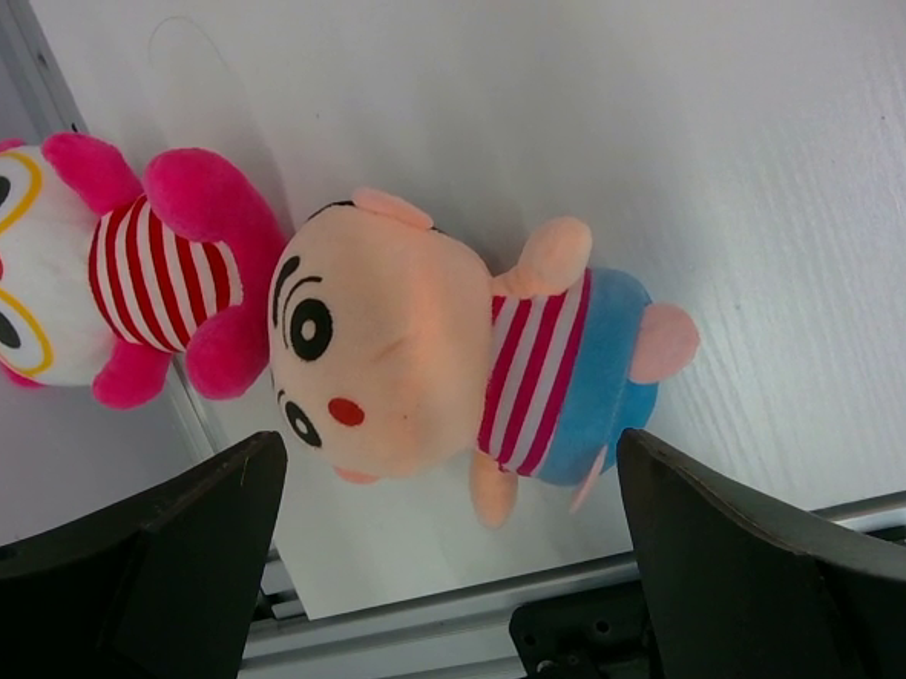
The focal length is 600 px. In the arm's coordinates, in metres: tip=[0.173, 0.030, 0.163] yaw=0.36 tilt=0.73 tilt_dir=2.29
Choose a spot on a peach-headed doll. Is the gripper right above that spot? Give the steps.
Peach-headed doll: at (414, 359)
Going straight down, the gripper lands at: (515, 379)
Error right in the image ≈ -0.032 m
Error up in the image ≈ 0.010 m
Image right, in the arm's axes = (cos(yaw), sin(yaw)) = (cos(0.36), sin(0.36)) = (0.936, 0.352)
Image up, in the arm's axes = (-sin(yaw), cos(yaw)) = (-0.352, 0.936)
Move = error right × image right + error up × image up = -0.032 × (0.936, 0.352) + 0.010 × (-0.352, 0.936) = (-0.033, -0.002) m
Target = tip + move = (0.173, 0.030) + (-0.033, -0.002) = (0.140, 0.028) m
Length of the move = √((-0.033)² + (-0.002)²) = 0.033 m
Lined up (within 0.02 m)? 0.033 ≥ 0.02, so no
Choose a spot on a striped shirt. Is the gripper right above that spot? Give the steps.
Striped shirt: at (158, 282)
Going straight down, the gripper lands at: (515, 379)
Error right in the image ≈ -0.169 m
Error up in the image ≈ 0.034 m
Image right, in the arm's axes = (cos(yaw), sin(yaw)) = (cos(0.36), sin(0.36)) = (0.936, 0.352)
Image up, in the arm's axes = (-sin(yaw), cos(yaw)) = (-0.352, 0.936)
Move = error right × image right + error up × image up = -0.169 × (0.936, 0.352) + 0.034 × (-0.352, 0.936) = (-0.170, -0.028) m
Target = tip + move = (0.173, 0.030) + (-0.170, -0.028) = (0.003, 0.002) m
Length of the move = √((-0.170)² + (-0.028)²) = 0.172 m
Lined up (within 0.02 m)? 0.172 ≥ 0.02, so no
